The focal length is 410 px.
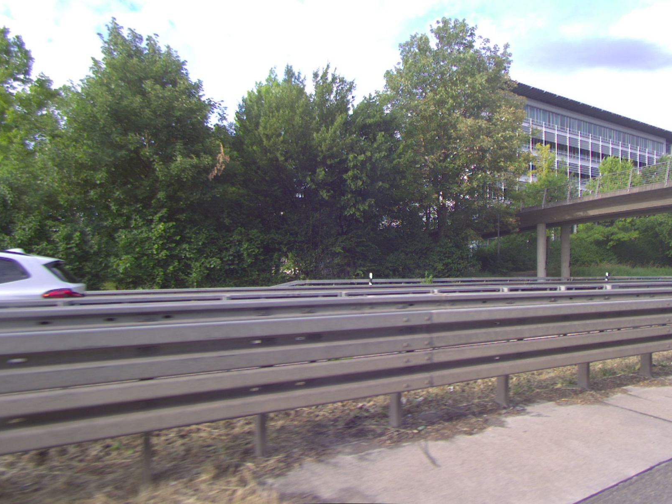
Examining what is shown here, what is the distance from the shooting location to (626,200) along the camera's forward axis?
76.0ft

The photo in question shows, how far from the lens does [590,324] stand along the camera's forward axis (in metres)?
4.44

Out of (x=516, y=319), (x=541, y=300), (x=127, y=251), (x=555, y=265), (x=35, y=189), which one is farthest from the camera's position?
(x=555, y=265)

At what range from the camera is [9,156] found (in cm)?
1603

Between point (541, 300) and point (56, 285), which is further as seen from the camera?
point (56, 285)

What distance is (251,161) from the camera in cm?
1857

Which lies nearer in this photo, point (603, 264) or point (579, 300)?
point (579, 300)

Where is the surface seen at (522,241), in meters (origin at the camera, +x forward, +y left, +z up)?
(42.73, -19.62, 1.05)

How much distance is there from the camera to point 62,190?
1704 cm

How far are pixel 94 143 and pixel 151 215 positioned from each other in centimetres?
330

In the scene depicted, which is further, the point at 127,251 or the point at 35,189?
the point at 35,189

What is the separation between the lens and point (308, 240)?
21.1 m

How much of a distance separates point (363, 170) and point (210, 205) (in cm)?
714

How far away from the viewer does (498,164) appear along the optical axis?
2416 cm

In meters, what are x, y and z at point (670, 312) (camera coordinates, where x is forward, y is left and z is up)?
(5.14, -4.29, -0.74)

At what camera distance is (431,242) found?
24.9m

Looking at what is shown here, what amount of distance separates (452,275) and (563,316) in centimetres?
1918

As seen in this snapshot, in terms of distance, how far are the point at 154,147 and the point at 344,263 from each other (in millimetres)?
10384

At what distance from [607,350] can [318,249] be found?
1875 centimetres

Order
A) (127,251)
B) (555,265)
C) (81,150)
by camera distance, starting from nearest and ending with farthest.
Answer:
(81,150) → (127,251) → (555,265)

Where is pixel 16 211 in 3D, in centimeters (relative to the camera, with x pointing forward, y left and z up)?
(1609, 1204, 146)

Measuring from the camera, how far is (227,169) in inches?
696

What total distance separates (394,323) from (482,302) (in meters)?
1.18
